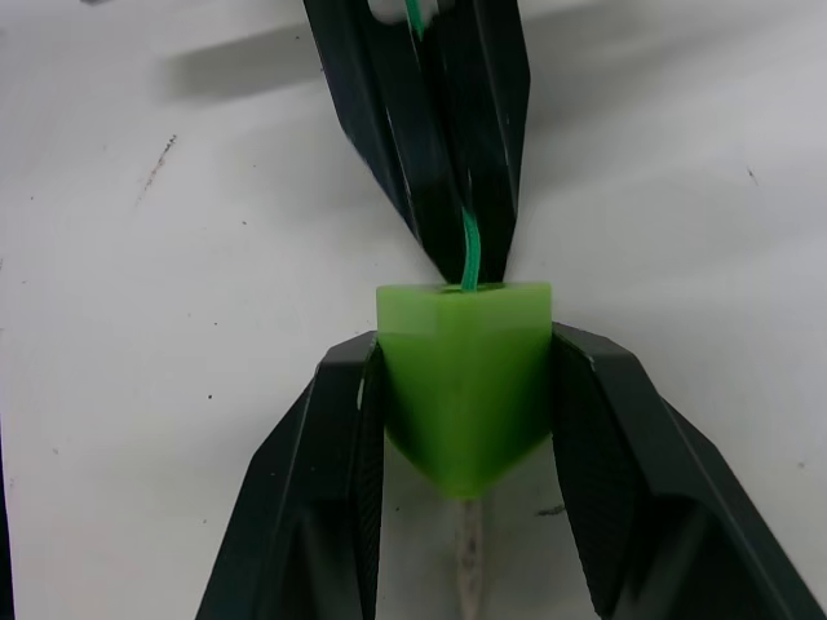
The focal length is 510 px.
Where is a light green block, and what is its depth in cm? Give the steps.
Pixel: (467, 354)
Opposite edges: (464, 292), (468, 496)
Span in pixels = sqrt((468 - 464)^2 + (496 - 292)^2) = 204 px
True span ≈ 3.1 cm
Depth = focal length * true span / span in pixels = 510 * 3.1 / 204 = 7.8 cm
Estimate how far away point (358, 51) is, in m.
0.079
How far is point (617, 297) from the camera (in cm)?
9.8
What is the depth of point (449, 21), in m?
0.080
